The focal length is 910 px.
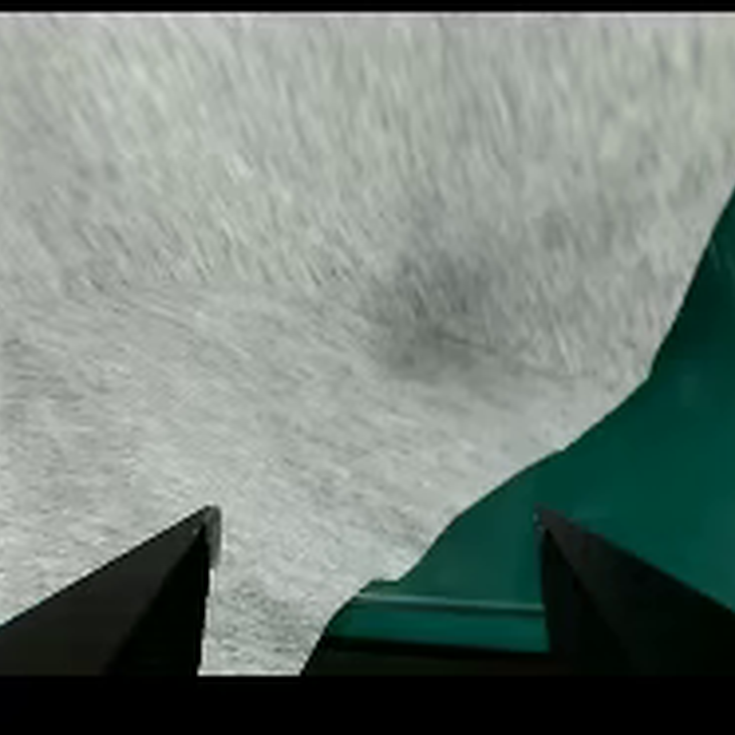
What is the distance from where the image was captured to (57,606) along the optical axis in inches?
4.83

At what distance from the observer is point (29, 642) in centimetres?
11.2

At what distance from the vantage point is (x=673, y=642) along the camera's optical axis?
0.111 metres

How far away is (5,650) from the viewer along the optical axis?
0.360 ft

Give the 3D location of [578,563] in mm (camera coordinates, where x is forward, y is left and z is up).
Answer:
(140, -32, -30)

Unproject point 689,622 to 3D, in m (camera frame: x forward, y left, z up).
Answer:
(0.116, -0.041, -0.032)

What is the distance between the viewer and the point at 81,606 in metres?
0.123

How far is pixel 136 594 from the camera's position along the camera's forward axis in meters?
0.128

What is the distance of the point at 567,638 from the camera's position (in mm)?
148

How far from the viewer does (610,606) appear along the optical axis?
0.127 meters

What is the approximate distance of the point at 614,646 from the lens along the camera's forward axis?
0.415 feet

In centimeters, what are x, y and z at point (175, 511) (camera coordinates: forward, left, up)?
(24.8, 5.3, -4.0)
